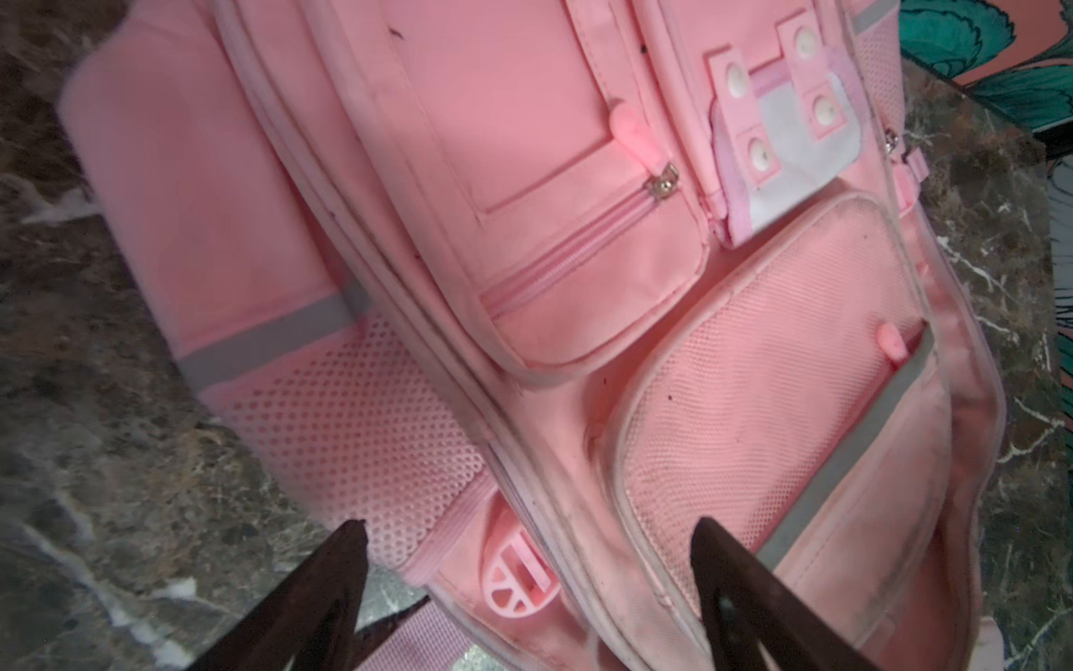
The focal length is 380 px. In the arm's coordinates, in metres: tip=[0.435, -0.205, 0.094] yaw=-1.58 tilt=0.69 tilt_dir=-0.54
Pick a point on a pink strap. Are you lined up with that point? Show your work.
Pink strap: at (426, 646)
Spot straight below the gripper: (487, 503)
Error right in the picture: about -0.011 m
Error up in the picture: about -0.064 m
Picture right, in the arm's axes = (cos(yaw), sin(yaw)) = (cos(-1.58), sin(-1.58)) = (-0.009, -1.000)
Picture up, in the arm's axes = (-sin(yaw), cos(yaw)) = (1.000, -0.009)
Move = error right * picture right + error up * picture up = -0.011 * (-0.009, -1.000) + (-0.064) * (1.000, -0.009) = (-0.064, 0.012) m
Goal = tip + move = (0.435, -0.205) + (-0.064, 0.012) = (0.371, -0.193) m
Length of the move = sqrt((-0.064)^2 + 0.012^2) = 0.065 m
Lined up (within 0.02 m)? 0.065 >= 0.02, so no
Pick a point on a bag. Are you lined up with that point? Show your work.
Bag: at (553, 289)
Spot straight below the gripper: (487, 503)
Error right in the picture: about 0.023 m
Error up in the picture: about 0.066 m
Picture right, in the arm's axes = (cos(yaw), sin(yaw)) = (cos(-1.58), sin(-1.58)) = (-0.009, -1.000)
Picture up, in the arm's axes = (-sin(yaw), cos(yaw)) = (1.000, -0.009)
Move = error right * picture right + error up * picture up = 0.023 * (-0.009, -1.000) + 0.066 * (1.000, -0.009) = (0.066, -0.024) m
Goal = tip + move = (0.435, -0.205) + (0.066, -0.024) = (0.501, -0.229) m
Length of the move = sqrt(0.066^2 + (-0.024)^2) = 0.070 m
Lined up (within 0.02 m)? 0.070 >= 0.02, so no
